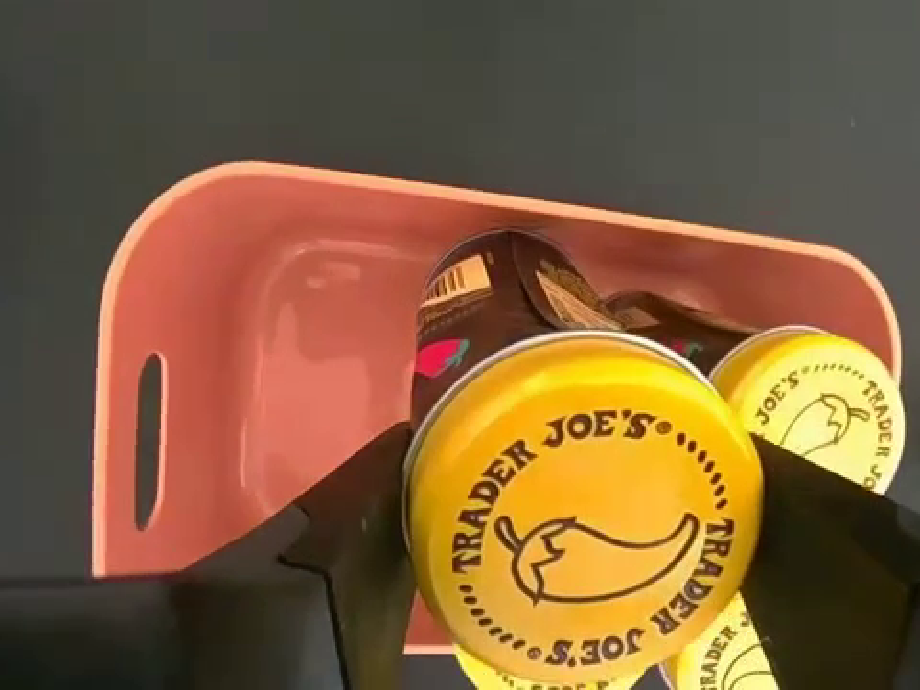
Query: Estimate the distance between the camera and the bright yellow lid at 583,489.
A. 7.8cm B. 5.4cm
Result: A
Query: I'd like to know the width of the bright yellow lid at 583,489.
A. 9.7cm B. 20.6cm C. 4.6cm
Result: C
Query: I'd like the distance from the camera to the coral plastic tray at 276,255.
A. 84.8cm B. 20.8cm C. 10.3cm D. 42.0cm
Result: B
